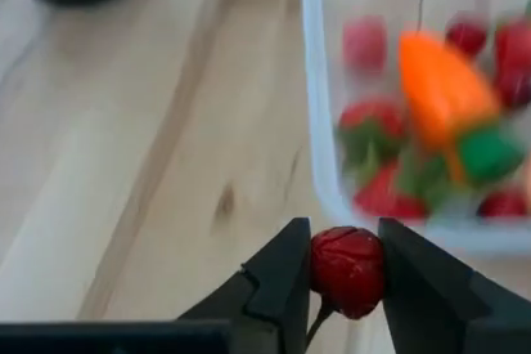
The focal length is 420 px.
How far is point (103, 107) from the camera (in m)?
0.233
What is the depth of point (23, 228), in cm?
19.9
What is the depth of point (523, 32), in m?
0.224
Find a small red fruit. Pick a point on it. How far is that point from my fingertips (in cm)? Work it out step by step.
Where the fingertips would meet: pixel (343, 237), depth ≈ 11.0 cm
Small red fruit: pixel (347, 250), depth ≈ 9.7 cm
Ahead = object depth − fingertip depth = 9.7 − 11.0 = -1.3 cm
Right of the fingertips ≈ 0.0 cm
Down from the fingertips ≈ 0.1 cm
Straight-line distance = √(ahead² + right² + down²) = √((-1.3)² + 0.0² + 0.1²) = 1.3 cm
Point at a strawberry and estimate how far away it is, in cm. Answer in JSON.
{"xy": [527, 35], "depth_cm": 22.3}
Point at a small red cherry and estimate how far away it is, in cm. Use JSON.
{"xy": [504, 202], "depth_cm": 18.1}
